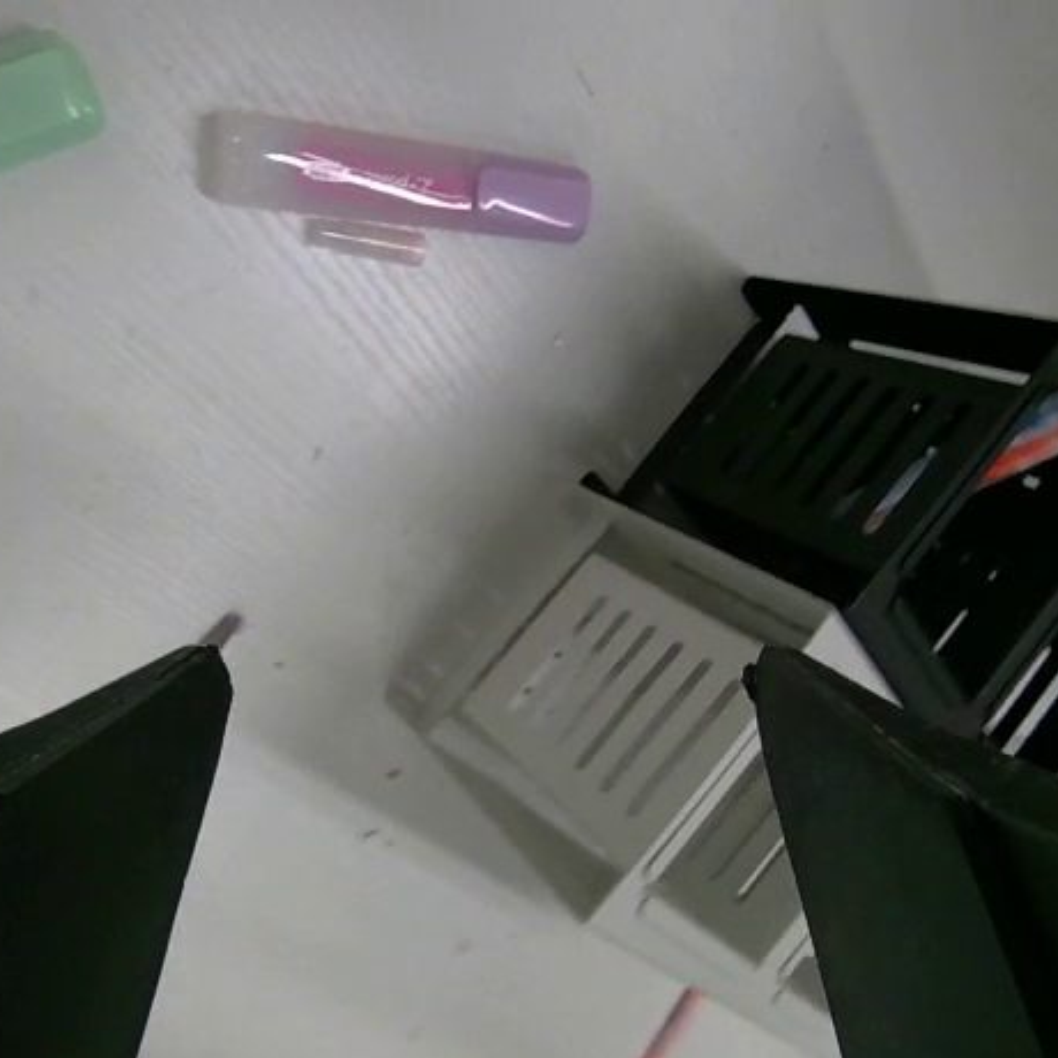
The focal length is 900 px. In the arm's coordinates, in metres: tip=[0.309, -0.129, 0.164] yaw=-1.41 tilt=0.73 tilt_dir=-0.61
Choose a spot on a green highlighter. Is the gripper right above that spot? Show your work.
Green highlighter: pixel (8, 102)
Going straight down, the gripper lands at: (235, 453)
Gap right in the image ≈ -0.045 m
Gap up in the image ≈ 0.093 m
Image right, in the arm's axes = (cos(yaw), sin(yaw)) = (cos(-1.41), sin(-1.41)) = (0.160, -0.987)
Image up, in the arm's axes = (-sin(yaw), cos(yaw)) = (0.987, 0.160)
Move = gap right · image right + gap up · image up = -0.045 · (0.160, -0.987) + 0.093 · (0.987, 0.160) = (0.085, 0.059) m
Target = tip + move = (0.309, -0.129) + (0.085, 0.059) = (0.394, -0.070) m
Distance to move = √(0.085² + 0.059²) = 0.103 m
Lined up (within 0.02 m)? 0.103 ≥ 0.02, so no
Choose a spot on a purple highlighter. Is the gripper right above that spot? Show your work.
Purple highlighter: pixel (265, 162)
Going straight down, the gripper lands at: (235, 453)
Gap right in the image ≈ 0.017 m
Gap up in the image ≈ 0.081 m
Image right, in the arm's axes = (cos(yaw), sin(yaw)) = (cos(-1.41), sin(-1.41)) = (0.160, -0.987)
Image up, in the arm's axes = (-sin(yaw), cos(yaw)) = (0.987, 0.160)
Move = gap right · image right + gap up · image up = 0.017 · (0.160, -0.987) + 0.081 · (0.987, 0.160) = (0.083, -0.004) m
Target = tip + move = (0.309, -0.129) + (0.083, -0.004) = (0.392, -0.133) m
Distance to move = √(0.083² + (-0.004)²) = 0.083 m
Lined up (within 0.02 m)? 0.083 ≥ 0.02, so no
